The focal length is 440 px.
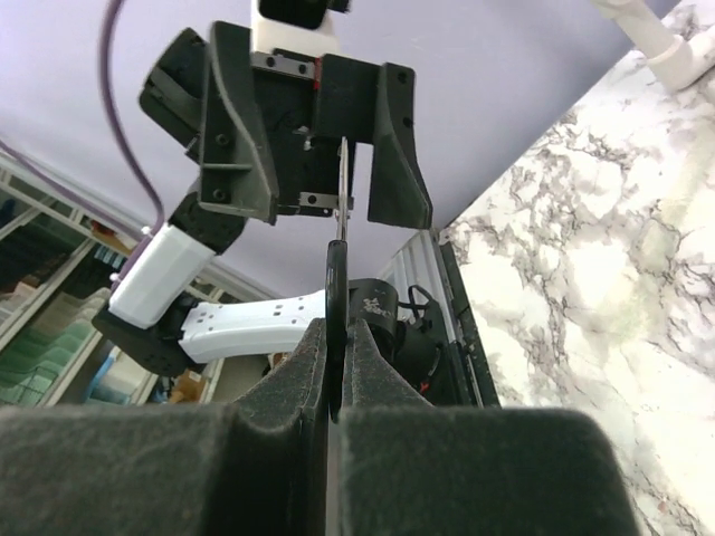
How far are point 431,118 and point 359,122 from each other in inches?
16.30

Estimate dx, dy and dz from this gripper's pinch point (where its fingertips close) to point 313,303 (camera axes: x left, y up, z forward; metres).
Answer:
(0.047, -0.017, 0.343)

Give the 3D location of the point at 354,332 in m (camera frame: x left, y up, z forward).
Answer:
(0.002, -0.018, 0.127)

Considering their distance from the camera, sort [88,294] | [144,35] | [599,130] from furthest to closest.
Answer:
[88,294] > [144,35] > [599,130]

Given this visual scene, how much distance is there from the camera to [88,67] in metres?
0.60

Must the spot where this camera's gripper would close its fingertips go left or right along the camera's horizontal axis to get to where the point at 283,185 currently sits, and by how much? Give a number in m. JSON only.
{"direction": "left", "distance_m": 0.041}

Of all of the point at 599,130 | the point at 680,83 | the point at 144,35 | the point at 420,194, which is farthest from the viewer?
the point at 144,35

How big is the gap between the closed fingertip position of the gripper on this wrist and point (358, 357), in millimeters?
45

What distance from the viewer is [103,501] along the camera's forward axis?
1.17 inches

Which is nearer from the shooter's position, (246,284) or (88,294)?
(246,284)

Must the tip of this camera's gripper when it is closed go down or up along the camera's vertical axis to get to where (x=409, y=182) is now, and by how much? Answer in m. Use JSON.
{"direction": "up", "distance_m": 0.067}

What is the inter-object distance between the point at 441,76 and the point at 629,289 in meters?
0.40

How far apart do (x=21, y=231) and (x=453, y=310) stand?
2.63 metres

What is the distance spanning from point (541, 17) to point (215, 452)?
2.264 feet

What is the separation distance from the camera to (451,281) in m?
0.63

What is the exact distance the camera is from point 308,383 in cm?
9.0

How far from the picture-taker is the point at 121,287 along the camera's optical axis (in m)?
0.48

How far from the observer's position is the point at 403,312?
65.8 cm

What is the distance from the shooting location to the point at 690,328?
1.032 feet

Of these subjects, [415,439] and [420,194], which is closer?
[415,439]

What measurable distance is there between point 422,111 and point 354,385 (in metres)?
0.62

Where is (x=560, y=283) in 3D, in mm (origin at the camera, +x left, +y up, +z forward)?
(-202, -13, 441)

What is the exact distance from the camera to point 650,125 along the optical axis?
45.1 centimetres

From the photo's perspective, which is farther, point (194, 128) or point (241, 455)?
point (194, 128)

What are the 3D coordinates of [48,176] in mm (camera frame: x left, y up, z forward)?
(494, 148, 687)

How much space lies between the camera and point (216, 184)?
9.55 inches

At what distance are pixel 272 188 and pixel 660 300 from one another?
1.053ft
